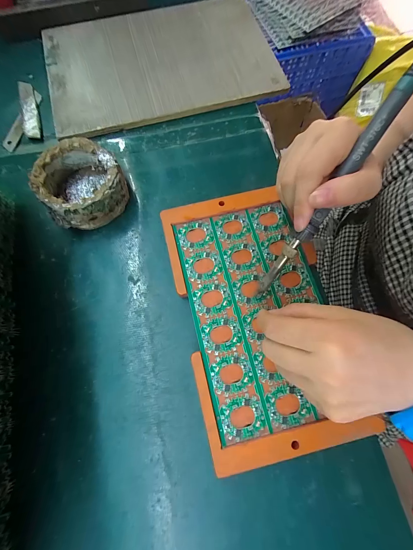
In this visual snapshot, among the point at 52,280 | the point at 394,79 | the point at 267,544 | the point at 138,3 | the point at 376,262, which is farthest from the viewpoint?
the point at 394,79

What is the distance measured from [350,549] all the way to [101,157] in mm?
396

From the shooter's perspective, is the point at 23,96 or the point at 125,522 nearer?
the point at 125,522

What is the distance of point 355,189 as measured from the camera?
0.165 meters

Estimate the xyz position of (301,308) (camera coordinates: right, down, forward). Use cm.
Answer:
(7.7, 2.7, 19.4)

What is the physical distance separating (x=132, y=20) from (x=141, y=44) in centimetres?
5.3

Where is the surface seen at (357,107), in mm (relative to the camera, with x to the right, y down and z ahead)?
(590, -654, 940)

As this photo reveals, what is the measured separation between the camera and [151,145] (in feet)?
0.966

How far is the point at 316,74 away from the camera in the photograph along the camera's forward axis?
89.0 centimetres

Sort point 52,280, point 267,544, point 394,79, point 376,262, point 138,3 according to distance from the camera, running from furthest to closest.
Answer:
point 394,79, point 138,3, point 376,262, point 52,280, point 267,544

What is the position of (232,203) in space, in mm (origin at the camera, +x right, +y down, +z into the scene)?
(27, -75, 255)

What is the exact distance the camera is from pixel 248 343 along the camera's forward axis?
21.7cm

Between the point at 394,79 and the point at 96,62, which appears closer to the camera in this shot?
the point at 96,62

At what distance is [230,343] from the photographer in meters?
0.217

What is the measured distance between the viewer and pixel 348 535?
183mm

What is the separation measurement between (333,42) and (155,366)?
1157 millimetres

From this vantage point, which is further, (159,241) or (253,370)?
(159,241)

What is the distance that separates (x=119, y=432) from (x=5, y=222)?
0.235 m

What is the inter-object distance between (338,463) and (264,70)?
44.8 cm

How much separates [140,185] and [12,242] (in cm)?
14.5

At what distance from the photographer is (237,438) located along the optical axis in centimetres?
19.5

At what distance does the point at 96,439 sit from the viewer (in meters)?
0.207

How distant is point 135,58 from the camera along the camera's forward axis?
31.8cm
